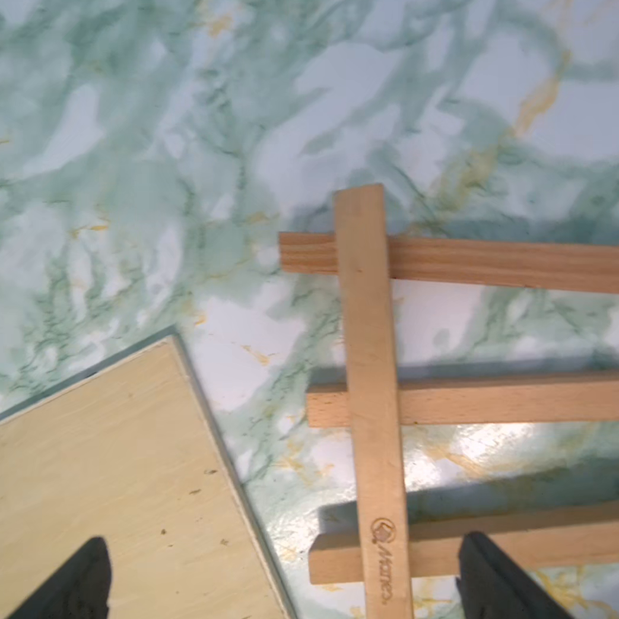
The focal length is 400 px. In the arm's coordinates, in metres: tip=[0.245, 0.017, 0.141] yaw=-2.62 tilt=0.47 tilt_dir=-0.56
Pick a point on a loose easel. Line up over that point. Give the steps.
Loose easel: at (378, 413)
Spot straight below the gripper: (326, 424)
Error right in the image: about 0.025 m
Error up in the image: about 0.015 m
Image right, in the arm's axes = (cos(yaw), sin(yaw)) = (cos(-2.62), sin(-2.62)) = (-0.867, -0.498)
Image up, in the arm's axes = (-sin(yaw), cos(yaw)) = (0.498, -0.867)
Move = error right * image right + error up * image up = 0.025 * (-0.867, -0.498) + 0.015 * (0.498, -0.867) = (-0.014, -0.025) m
Target = tip + move = (0.245, 0.017) + (-0.014, -0.025) = (0.231, -0.008) m
Distance to move = sqrt((-0.014)^2 + (-0.025)^2) = 0.029 m
Lined up before the move (within 0.02 m)? 0.029 >= 0.02, so no
